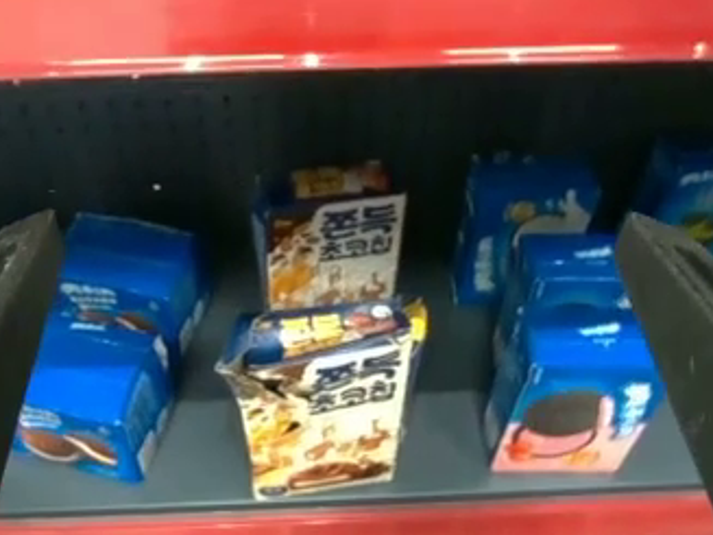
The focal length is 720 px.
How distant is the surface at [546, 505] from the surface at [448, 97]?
Estimated: 0.32 meters.
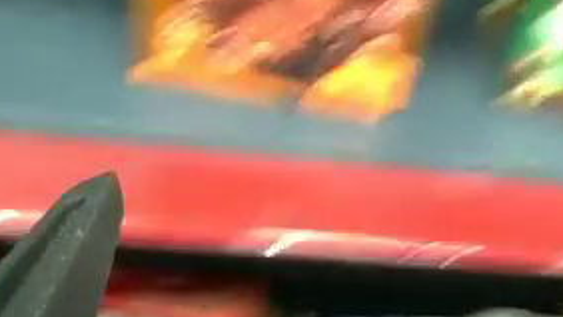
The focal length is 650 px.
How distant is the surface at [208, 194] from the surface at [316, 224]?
Estimated: 0.05 meters.
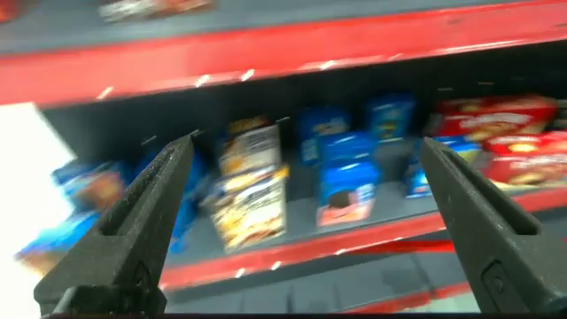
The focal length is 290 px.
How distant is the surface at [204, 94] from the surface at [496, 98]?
Estimated: 0.65 meters.
